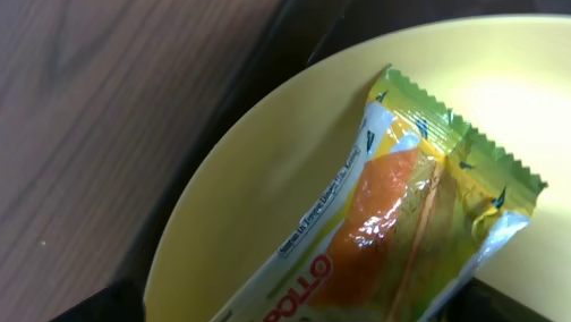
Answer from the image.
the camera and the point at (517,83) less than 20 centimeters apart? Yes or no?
Yes
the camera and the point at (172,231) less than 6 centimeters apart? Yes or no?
No
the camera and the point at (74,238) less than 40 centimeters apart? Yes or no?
Yes
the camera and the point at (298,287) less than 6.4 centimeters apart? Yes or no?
No
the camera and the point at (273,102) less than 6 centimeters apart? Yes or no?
No
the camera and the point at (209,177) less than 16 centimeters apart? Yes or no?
Yes
